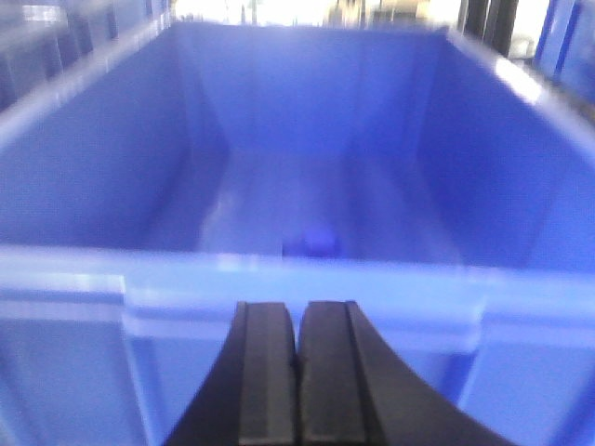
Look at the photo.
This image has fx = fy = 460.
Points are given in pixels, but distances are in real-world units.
Question: How far do you reckon the point at <566, 428> is from the point at <200, 367>? No need to be exact.
Answer: 175 mm.

Question: From where this photo was taken, how far away is the point at <274, 282>? No need to be exact.
Answer: 184 mm.

Question: Estimate how far from the lens the point at <566, 428> is. No need to be exact.
Answer: 219 mm.

Question: Compared with the point at <323, 257>, is the point at <200, 367> closer to the camera? Return a boolean.
Answer: True

Question: In this picture, how far from the camera is the point at <524, 348>? No need to be exact.
Answer: 186 mm.

Question: Checking: how far is the point at <501, 334> from my camera right now? No need to be exact.
Answer: 182 mm.

